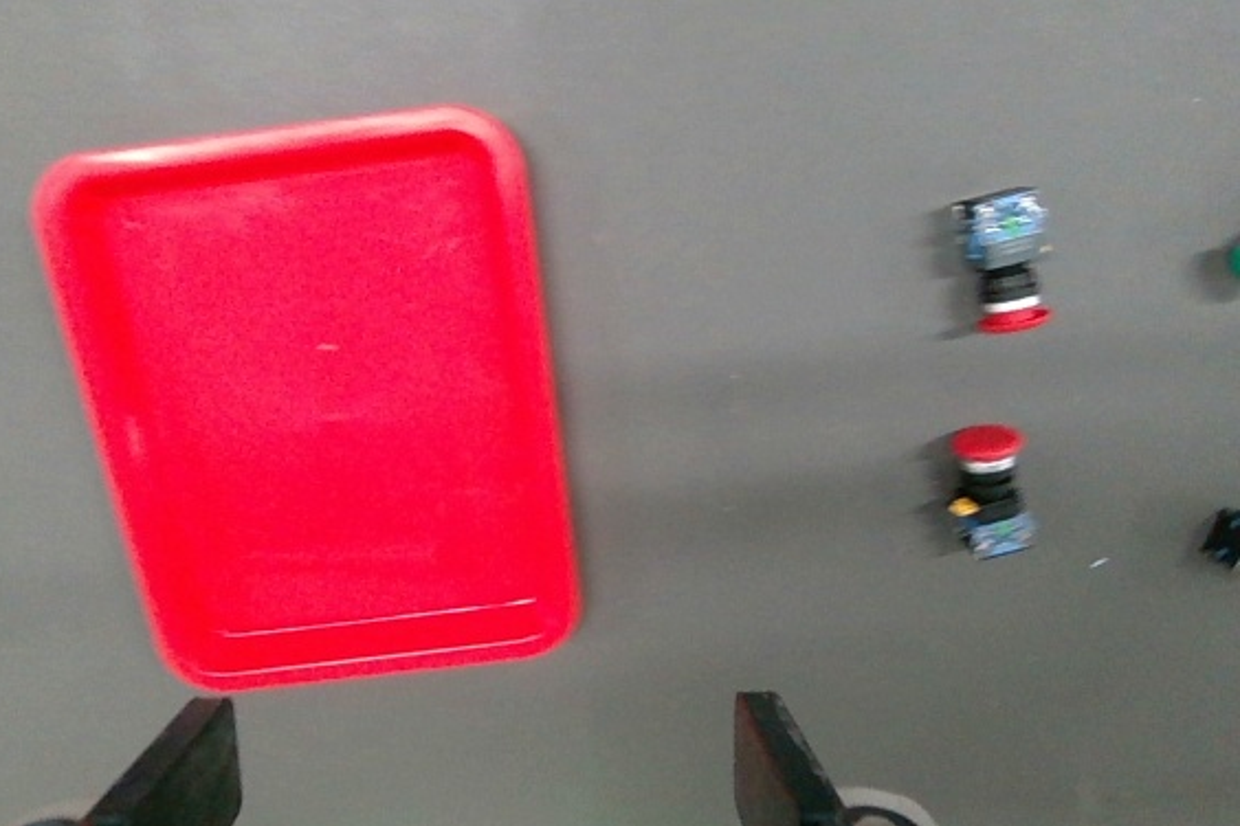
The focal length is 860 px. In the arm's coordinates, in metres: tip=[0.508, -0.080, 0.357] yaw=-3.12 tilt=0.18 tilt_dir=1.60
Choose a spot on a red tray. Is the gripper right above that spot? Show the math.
Red tray: at (300, 308)
Where the gripper would land: (524, 379)
Gap right in the picture ≈ -0.131 m
Gap up in the picture ≈ 0.042 m
Picture right, in the arm's axes = (cos(yaw), sin(yaw)) = (cos(-3.12), sin(-3.12)) = (-1.000, -0.022)
Picture up, in the arm's axes = (-sin(yaw), cos(yaw)) = (0.022, -1.000)
Move = gap right * picture right + gap up * picture up = -0.131 * (-1.000, -0.022) + 0.042 * (0.022, -1.000) = (0.132, -0.039) m
Goal = tip + move = (0.508, -0.080) + (0.132, -0.039) = (0.640, -0.119) m
Distance to move = sqrt(0.132^2 + (-0.039)^2) = 0.138 m
Lined up (within 0.02 m)? 0.138 >= 0.02, so no
